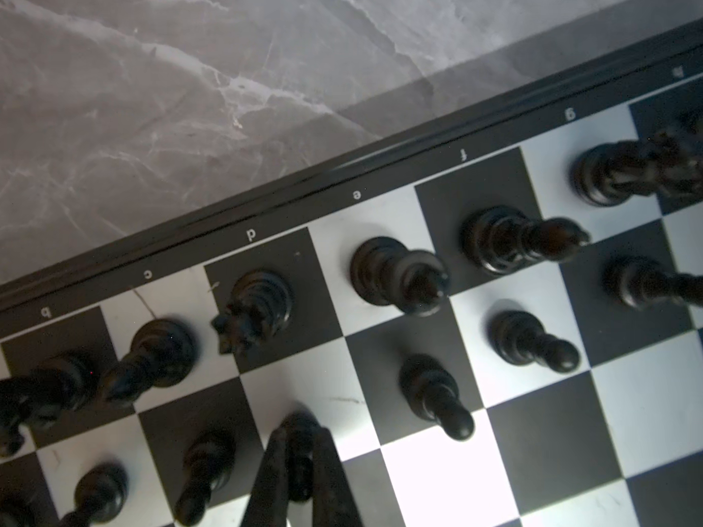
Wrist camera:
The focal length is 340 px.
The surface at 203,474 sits 9.5 centimeters from the camera.
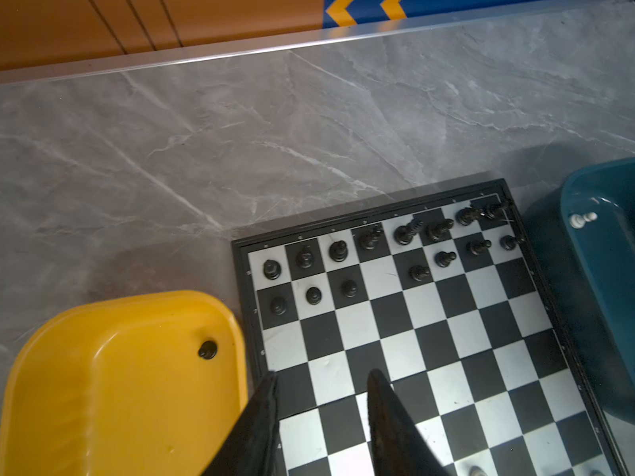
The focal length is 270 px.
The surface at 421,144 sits 33.5 centimeters from the camera.
